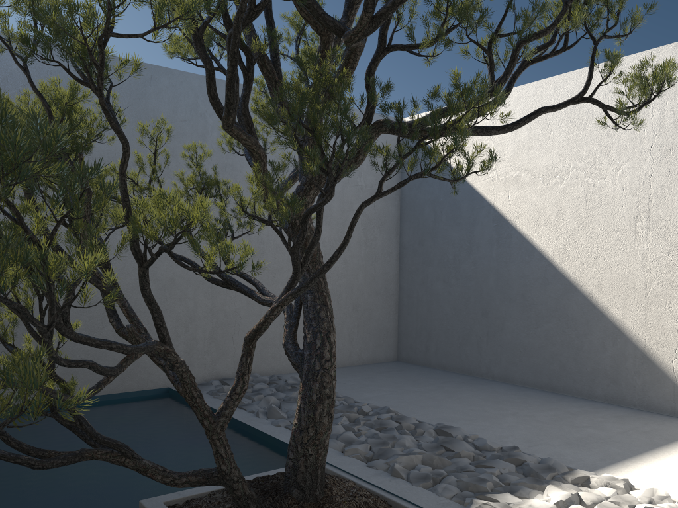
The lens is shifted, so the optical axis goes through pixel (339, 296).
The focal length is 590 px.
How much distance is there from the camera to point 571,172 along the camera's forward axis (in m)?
4.96

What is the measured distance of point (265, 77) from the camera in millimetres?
2297

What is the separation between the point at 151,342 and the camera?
1.69m

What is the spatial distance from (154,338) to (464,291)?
9.91 feet

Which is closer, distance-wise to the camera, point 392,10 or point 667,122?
point 392,10

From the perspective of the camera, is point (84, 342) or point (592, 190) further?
point (592, 190)

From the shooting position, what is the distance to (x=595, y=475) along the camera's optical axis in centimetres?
304

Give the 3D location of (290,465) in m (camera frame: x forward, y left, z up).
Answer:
(2.44, 0.20, -0.71)

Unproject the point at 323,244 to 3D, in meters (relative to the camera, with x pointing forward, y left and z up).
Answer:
(6.05, 0.16, 0.54)

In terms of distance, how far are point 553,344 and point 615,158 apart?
163 cm

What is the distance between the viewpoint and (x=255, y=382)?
527 cm

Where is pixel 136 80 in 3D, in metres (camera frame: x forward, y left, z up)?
(4.84, 1.68, 1.79)

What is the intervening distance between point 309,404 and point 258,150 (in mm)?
1020

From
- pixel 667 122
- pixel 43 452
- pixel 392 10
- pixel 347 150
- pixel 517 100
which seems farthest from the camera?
pixel 517 100

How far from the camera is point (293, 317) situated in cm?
256

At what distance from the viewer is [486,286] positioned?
571 cm

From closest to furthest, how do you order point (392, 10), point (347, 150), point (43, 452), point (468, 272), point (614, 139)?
point (392, 10) < point (347, 150) < point (43, 452) < point (614, 139) < point (468, 272)

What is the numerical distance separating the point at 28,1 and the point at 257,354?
4150 mm

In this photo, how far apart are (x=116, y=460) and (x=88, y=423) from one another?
0.17 m

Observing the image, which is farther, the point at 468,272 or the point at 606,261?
the point at 468,272

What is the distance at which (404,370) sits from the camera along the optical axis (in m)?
6.15

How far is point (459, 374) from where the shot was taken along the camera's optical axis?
5930 millimetres

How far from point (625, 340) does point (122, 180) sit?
4.26 metres
